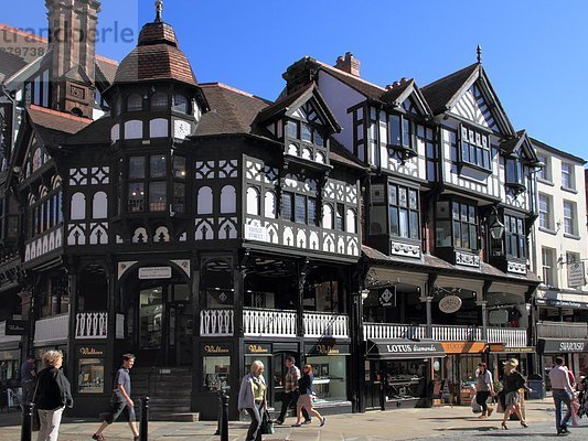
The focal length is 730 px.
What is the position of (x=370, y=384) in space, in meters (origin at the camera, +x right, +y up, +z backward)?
(2.51, -5.41, -23.93)

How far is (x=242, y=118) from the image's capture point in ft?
75.8

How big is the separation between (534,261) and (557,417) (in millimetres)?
18134

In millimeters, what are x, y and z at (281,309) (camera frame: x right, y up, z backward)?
(-404, -2956, -24147)

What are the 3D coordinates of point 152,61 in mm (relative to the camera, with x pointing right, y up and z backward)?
(-4249, 4798, -21878)

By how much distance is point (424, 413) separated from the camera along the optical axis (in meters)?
22.6

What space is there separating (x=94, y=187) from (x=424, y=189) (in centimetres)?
1205

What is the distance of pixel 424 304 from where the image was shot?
1141 inches

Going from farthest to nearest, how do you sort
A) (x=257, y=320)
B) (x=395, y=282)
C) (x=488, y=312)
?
(x=488, y=312)
(x=395, y=282)
(x=257, y=320)

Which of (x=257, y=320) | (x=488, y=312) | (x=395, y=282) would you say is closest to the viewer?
(x=257, y=320)

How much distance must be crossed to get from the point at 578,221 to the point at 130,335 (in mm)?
23898

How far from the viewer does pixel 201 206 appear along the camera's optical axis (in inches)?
841

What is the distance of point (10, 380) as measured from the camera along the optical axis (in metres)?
26.7

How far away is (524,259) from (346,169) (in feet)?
35.7

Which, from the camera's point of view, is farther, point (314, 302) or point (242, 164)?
point (314, 302)

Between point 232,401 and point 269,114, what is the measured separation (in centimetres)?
890

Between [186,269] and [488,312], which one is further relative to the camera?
[488,312]

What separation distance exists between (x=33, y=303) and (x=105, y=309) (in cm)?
359

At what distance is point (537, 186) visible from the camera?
113ft

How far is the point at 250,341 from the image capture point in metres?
20.9

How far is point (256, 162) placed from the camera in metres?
21.8

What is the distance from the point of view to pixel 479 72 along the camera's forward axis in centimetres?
2974

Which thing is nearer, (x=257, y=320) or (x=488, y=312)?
(x=257, y=320)
